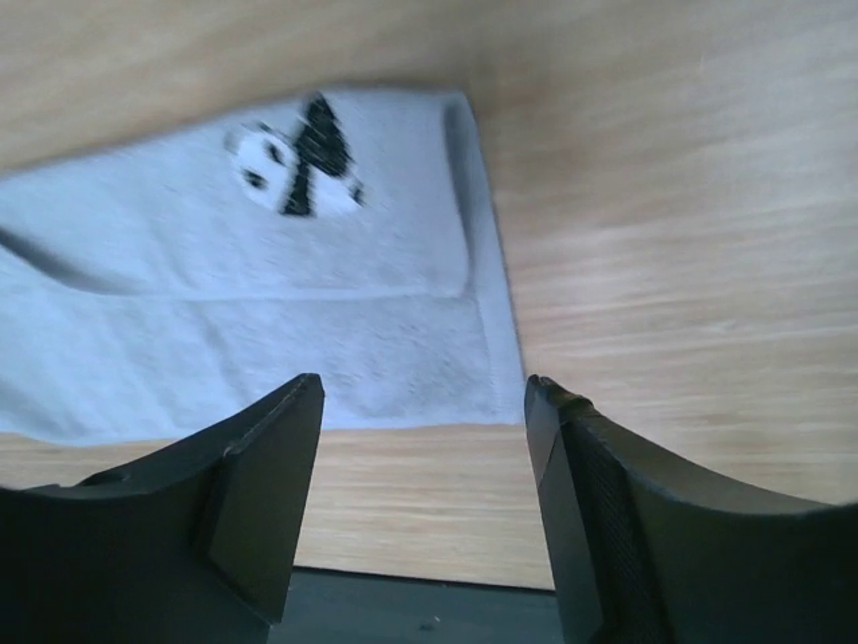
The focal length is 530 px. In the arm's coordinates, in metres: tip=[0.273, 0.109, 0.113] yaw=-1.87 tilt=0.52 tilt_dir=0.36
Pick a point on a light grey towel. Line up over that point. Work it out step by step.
Light grey towel: pixel (195, 267)
Going straight down, the gripper lands at: (494, 273)
Error right in the image ≈ -0.158 m
Error up in the image ≈ -0.017 m
Image right, in the arm's axes = (cos(yaw), sin(yaw)) = (cos(-1.87), sin(-1.87)) = (-0.295, -0.956)
Image up, in the arm's axes = (-sin(yaw), cos(yaw)) = (0.956, -0.295)
Move = error right × image right + error up × image up = -0.158 × (-0.295, -0.956) + (-0.017) × (0.956, -0.295) = (0.030, 0.156) m
Goal = tip + move = (0.273, 0.109) + (0.030, 0.156) = (0.303, 0.265) m
Length of the move = √(0.030² + 0.156²) = 0.159 m
Lined up to begin with (within 0.02 m)? 0.159 ≥ 0.02, so no
